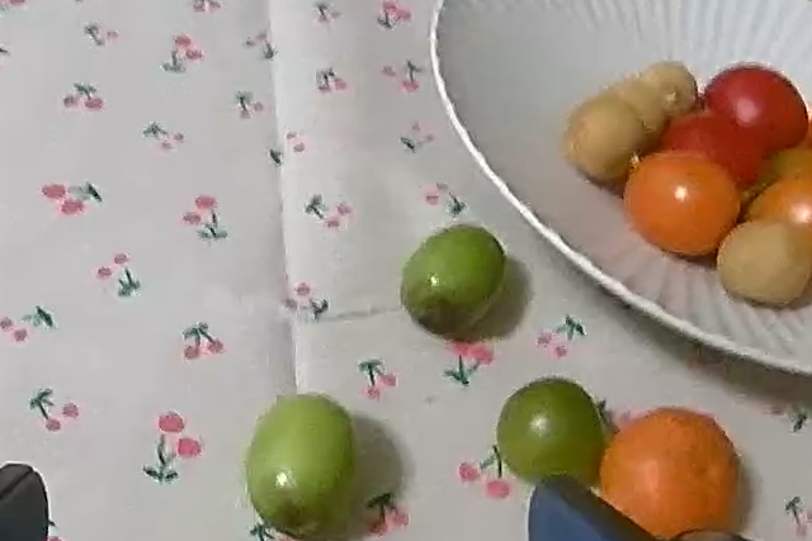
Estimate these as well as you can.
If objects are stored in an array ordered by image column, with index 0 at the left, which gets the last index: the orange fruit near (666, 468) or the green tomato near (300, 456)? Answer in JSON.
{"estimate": "the orange fruit"}

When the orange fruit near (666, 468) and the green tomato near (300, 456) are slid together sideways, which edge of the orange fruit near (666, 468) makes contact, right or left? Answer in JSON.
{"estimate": "left"}

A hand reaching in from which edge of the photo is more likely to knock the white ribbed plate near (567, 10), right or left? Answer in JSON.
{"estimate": "right"}

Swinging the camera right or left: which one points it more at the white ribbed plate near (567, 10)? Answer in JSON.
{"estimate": "right"}

